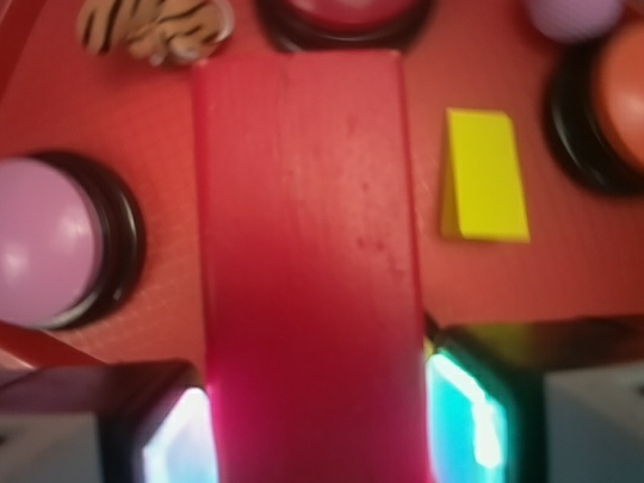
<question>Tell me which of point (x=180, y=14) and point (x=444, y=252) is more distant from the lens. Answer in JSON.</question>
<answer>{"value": "point (x=444, y=252)"}</answer>
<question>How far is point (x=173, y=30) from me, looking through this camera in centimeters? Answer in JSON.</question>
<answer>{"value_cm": 15.6}</answer>
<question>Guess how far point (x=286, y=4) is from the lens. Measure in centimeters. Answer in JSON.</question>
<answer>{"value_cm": 16.0}</answer>
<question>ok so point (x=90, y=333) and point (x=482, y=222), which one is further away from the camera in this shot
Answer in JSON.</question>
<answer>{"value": "point (x=90, y=333)"}</answer>
